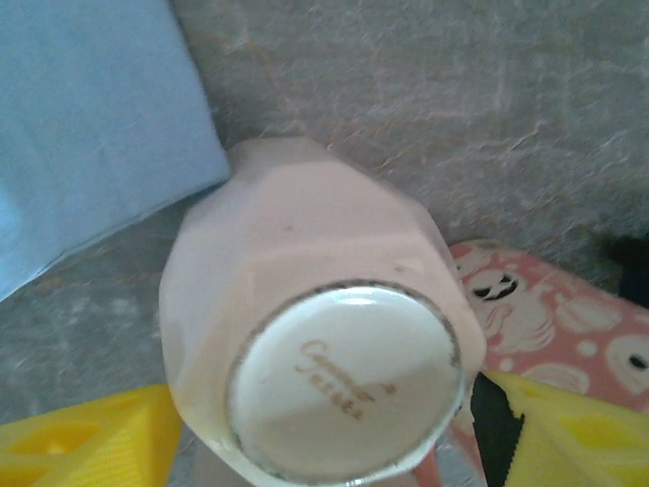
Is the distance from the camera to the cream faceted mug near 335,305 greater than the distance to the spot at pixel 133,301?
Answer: no
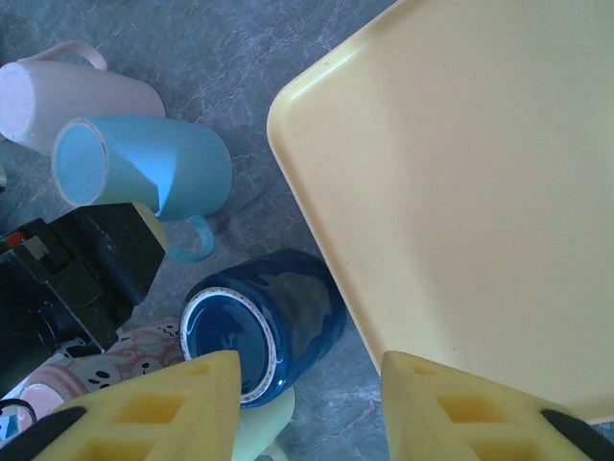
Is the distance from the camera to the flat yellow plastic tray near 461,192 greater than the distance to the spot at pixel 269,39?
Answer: no
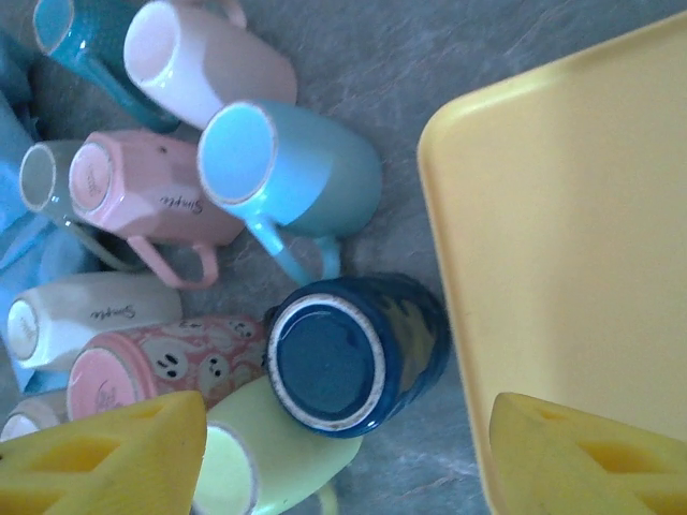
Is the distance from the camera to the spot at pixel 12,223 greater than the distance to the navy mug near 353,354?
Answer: yes
